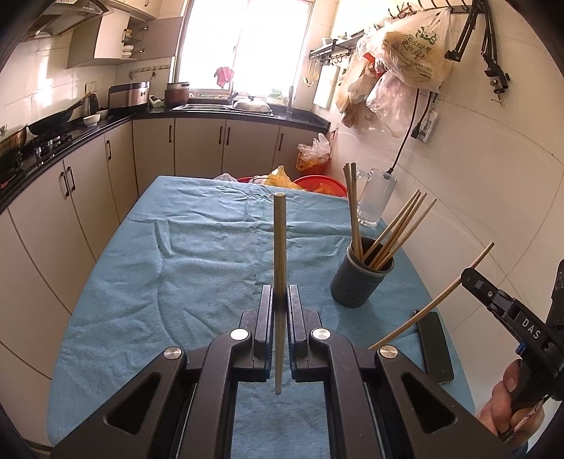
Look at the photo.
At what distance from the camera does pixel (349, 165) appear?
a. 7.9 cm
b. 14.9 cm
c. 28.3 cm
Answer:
c.
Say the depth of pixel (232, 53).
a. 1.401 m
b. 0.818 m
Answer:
a.
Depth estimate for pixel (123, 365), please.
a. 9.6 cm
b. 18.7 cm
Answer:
b.
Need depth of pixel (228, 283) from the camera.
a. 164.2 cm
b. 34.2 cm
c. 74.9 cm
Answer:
b.
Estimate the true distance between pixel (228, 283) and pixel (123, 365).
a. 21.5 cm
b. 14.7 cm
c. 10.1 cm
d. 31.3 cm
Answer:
a.
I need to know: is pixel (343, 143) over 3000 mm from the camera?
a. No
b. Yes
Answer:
a.
